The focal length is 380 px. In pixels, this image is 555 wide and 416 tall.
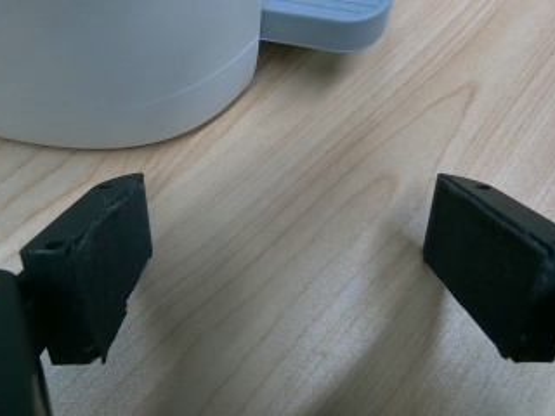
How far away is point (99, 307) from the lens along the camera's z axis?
0.231 ft

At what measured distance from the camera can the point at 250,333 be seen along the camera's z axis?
0.095 m

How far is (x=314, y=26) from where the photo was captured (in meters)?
0.103

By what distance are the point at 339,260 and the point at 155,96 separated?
6.6 centimetres

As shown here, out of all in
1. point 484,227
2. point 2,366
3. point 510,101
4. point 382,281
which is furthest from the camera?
point 510,101

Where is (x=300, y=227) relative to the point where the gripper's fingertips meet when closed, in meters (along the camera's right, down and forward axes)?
(0.001, 0.004, -0.004)

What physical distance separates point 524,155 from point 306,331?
90 mm

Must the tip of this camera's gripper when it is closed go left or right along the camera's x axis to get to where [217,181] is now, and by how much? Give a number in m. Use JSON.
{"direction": "left", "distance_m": 0.024}

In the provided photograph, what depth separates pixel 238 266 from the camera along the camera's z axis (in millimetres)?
103

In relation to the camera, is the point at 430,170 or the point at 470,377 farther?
the point at 430,170

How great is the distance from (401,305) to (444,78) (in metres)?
0.083

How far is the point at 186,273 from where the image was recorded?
101 millimetres

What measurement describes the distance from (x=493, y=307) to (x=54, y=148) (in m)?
0.125

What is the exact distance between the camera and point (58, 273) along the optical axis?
0.063 meters

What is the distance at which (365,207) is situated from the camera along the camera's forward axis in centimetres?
11.2

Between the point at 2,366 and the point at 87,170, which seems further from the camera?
the point at 87,170

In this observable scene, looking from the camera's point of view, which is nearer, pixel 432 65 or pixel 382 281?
pixel 382 281

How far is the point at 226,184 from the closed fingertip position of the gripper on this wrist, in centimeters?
2.3

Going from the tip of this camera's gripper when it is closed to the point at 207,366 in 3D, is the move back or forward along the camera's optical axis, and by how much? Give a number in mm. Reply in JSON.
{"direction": "back", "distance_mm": 20}

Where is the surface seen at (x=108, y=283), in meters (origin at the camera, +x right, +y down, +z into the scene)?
(-0.034, 0.015, 0.073)

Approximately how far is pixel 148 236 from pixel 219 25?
0.057m

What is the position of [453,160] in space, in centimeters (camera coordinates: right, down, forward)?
(5.5, -1.5, 12.0)

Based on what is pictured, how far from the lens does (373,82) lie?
0.433 ft

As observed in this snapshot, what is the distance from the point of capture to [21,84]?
0.090m

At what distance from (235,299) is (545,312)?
6.6cm

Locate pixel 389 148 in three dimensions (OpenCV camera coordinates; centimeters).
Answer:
(3.5, -1.9, 12.1)

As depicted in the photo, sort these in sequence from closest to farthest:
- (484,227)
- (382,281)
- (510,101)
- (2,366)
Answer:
(2,366) → (484,227) → (382,281) → (510,101)
